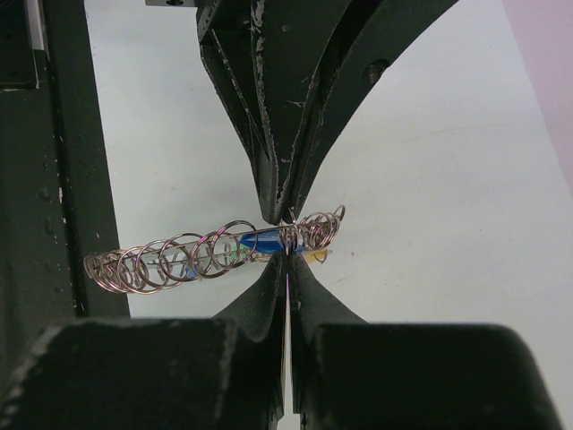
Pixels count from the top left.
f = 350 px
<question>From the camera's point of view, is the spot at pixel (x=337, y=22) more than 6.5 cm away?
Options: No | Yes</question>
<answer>Yes</answer>
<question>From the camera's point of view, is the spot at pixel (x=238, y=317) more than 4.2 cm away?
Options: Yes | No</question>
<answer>Yes</answer>
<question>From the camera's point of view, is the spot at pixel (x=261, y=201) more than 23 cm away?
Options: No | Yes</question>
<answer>No</answer>
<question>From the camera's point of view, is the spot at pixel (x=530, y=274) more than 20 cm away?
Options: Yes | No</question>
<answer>Yes</answer>
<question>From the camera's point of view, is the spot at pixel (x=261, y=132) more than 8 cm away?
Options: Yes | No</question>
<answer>Yes</answer>
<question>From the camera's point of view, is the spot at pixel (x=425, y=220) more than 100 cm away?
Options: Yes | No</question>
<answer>No</answer>
